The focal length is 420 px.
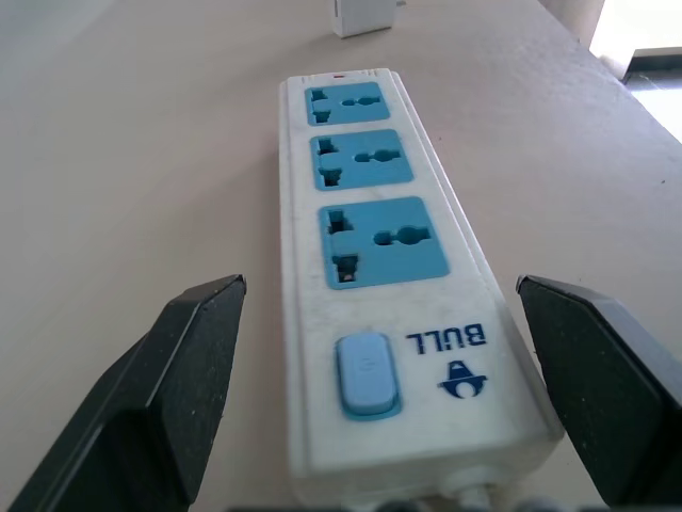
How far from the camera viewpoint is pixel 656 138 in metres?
0.200

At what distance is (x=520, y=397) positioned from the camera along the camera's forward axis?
83 millimetres

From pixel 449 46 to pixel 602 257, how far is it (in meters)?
0.193

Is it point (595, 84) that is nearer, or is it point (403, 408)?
point (403, 408)

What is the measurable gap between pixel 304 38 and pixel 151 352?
0.293m

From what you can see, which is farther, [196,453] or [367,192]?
[367,192]

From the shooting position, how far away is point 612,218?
6.64 inches

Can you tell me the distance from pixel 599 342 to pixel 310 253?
69mm

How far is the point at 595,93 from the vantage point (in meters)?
0.231

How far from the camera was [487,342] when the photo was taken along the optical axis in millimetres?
91

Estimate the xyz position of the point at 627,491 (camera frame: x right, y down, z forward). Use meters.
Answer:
(0.045, 0.037, 0.066)

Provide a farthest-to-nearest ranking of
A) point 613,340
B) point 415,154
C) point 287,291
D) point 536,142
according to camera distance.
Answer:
point 536,142, point 415,154, point 287,291, point 613,340

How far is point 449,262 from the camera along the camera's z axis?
0.108 m

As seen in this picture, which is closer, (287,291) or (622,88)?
(287,291)

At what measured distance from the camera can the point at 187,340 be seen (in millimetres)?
68

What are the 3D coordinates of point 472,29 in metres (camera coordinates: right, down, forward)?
(0.094, -0.163, 0.296)

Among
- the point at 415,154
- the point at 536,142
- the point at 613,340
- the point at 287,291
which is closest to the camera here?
the point at 613,340

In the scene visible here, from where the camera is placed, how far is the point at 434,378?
0.286 feet

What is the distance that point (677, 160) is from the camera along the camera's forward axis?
188 millimetres

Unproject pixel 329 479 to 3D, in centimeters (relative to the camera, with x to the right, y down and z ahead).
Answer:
(-0.2, 4.2, 8.0)

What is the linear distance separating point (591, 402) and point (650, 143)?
0.181 metres

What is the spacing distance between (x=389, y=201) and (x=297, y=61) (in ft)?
0.650

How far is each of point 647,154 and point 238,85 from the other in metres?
0.226
